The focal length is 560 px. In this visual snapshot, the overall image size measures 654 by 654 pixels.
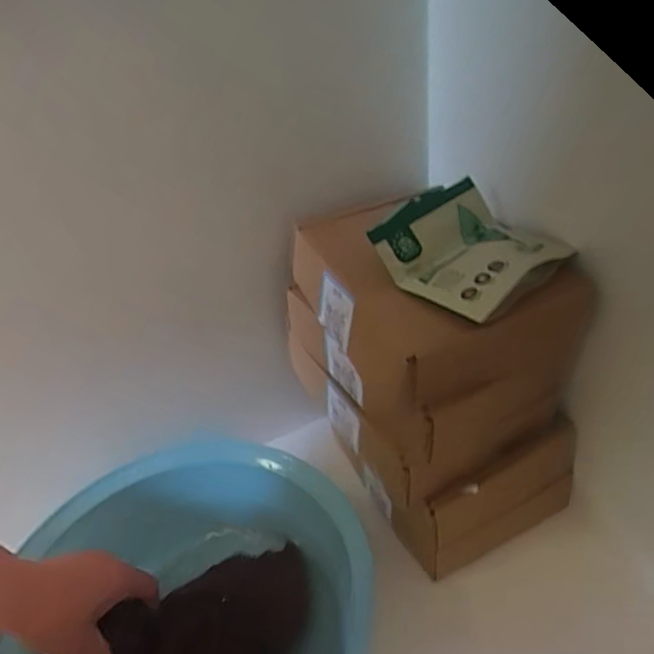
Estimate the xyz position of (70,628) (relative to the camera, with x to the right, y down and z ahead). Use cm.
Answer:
(-17.0, 20.0, 37.0)

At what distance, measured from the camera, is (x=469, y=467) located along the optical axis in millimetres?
438

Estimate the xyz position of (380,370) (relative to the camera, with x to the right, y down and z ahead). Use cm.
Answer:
(3.8, 3.1, 39.3)

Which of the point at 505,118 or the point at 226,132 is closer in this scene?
the point at 226,132

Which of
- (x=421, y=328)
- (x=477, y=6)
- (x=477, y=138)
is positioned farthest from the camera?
(x=477, y=138)

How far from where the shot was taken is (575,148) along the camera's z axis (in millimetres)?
546

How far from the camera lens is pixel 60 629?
36.4cm

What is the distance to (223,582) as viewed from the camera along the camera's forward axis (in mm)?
497

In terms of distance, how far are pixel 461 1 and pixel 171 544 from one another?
1.643 ft

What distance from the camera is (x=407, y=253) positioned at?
1.397 feet

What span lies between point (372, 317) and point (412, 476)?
0.12 meters

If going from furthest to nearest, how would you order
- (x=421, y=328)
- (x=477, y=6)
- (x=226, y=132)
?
(x=226, y=132) → (x=421, y=328) → (x=477, y=6)

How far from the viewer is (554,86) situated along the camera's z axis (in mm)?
446

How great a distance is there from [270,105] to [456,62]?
0.14m

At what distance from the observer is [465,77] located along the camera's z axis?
424 millimetres

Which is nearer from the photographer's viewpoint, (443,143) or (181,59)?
(181,59)

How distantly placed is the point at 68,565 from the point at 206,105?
0.35 metres

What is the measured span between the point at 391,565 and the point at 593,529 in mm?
184

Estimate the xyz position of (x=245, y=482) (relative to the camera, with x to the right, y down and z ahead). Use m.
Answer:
(-0.075, 0.143, 0.510)

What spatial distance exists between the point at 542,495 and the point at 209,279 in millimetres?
443

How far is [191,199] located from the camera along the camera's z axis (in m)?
0.57

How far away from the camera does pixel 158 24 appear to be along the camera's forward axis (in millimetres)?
346

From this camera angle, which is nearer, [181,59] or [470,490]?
[181,59]
